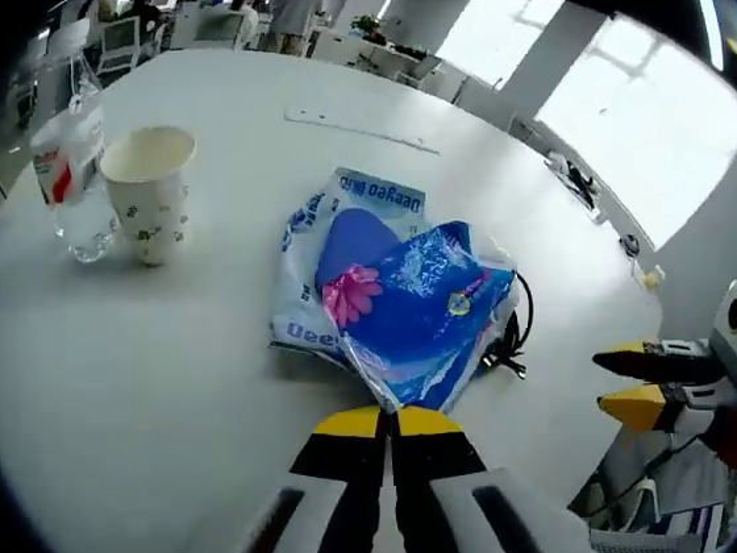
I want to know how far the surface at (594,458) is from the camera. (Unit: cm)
18.3
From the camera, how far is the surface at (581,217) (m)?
0.761
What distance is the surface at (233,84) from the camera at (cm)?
39.6
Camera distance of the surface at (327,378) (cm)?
16.7
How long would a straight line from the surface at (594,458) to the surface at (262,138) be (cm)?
56.0
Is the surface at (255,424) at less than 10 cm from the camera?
no
